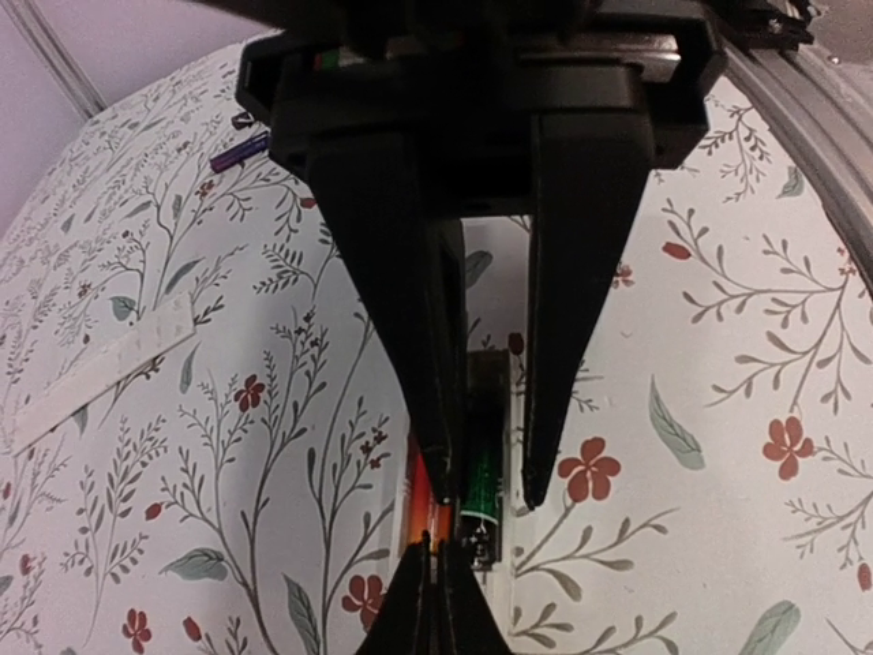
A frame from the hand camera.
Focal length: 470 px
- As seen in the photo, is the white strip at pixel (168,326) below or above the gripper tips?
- The white strip at pixel (168,326) appears above the gripper tips in the photo.
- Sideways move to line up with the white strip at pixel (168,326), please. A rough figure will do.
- Around 0.13 m to the left.
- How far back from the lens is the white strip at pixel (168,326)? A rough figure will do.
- It's about 0.20 m away.
